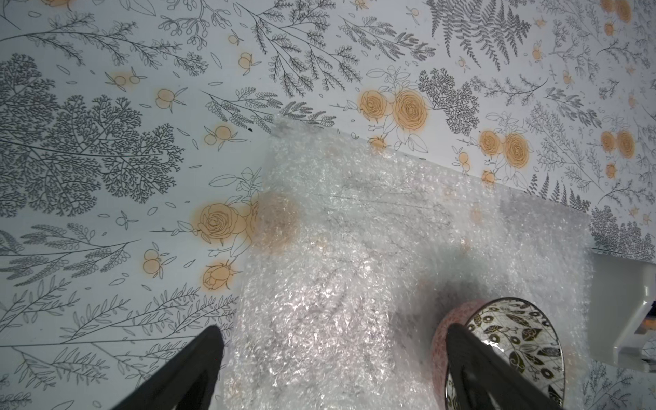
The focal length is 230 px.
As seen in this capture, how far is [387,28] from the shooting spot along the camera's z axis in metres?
0.24

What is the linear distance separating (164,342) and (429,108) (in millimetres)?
302

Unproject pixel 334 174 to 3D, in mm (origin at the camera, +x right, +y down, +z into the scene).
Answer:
(3, -25, 209)

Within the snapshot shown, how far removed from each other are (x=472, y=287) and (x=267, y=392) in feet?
0.70

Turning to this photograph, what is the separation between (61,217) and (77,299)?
53 millimetres

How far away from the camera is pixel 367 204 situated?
0.22m

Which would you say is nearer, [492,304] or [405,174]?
[492,304]

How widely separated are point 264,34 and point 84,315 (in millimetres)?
239

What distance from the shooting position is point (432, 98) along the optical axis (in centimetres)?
24.5

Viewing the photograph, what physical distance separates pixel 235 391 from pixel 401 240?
18.0 centimetres

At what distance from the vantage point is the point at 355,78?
0.22 m

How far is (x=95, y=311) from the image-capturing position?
0.16 meters

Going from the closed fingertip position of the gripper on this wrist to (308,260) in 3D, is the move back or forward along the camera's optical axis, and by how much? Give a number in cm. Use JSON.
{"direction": "forward", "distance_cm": 10.2}

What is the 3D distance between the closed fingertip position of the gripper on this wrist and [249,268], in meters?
0.11

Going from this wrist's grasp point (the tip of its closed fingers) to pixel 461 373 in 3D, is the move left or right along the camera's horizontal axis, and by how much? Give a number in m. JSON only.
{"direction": "right", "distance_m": 0.047}

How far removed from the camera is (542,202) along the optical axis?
0.28 metres

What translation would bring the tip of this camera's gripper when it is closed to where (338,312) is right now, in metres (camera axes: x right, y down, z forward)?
(0.006, 0.039, 0.106)

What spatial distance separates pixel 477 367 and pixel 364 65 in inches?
9.16

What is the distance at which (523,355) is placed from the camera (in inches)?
8.15

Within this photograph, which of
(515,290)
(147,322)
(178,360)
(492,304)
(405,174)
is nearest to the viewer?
(178,360)

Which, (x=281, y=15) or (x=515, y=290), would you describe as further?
(x=515, y=290)

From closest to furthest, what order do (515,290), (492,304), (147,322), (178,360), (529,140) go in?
(178,360) < (147,322) < (492,304) < (515,290) < (529,140)

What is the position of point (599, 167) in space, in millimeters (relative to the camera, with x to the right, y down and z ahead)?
(364, -46, 313)

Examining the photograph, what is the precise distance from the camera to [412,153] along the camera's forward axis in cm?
23.4

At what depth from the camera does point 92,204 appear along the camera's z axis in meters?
0.16

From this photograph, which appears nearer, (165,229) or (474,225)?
(165,229)

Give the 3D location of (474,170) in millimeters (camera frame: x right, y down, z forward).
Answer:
(157, -34, 254)
